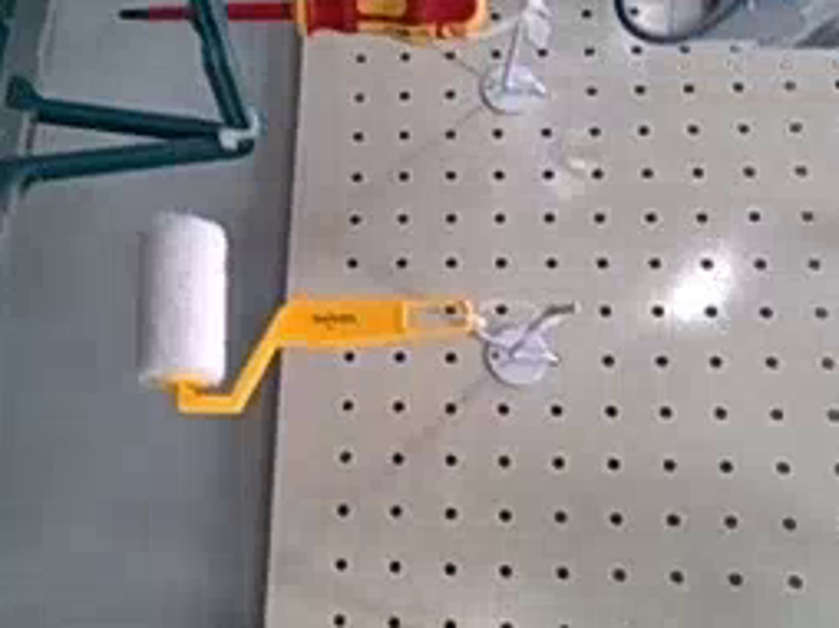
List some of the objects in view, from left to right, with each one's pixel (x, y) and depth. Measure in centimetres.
1. yellow paint roller: [183, 312]; 32.5 cm
2. yellow handled tool: [305, 322]; 34.2 cm
3. metal pegboard hook: [516, 355]; 40.2 cm

